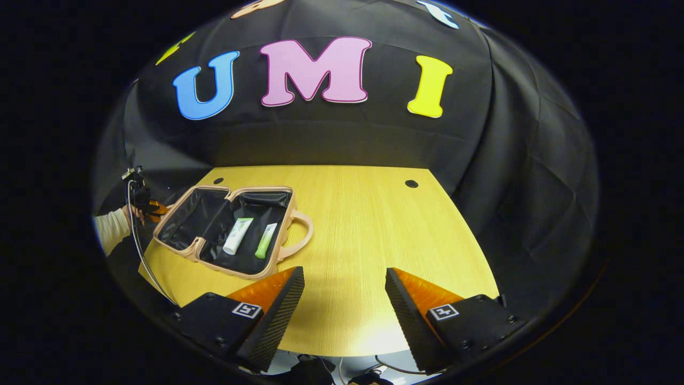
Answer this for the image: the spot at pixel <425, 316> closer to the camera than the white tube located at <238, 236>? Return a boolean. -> True
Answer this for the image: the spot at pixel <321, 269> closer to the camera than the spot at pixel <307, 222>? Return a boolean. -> True
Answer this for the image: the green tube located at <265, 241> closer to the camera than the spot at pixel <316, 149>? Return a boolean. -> True
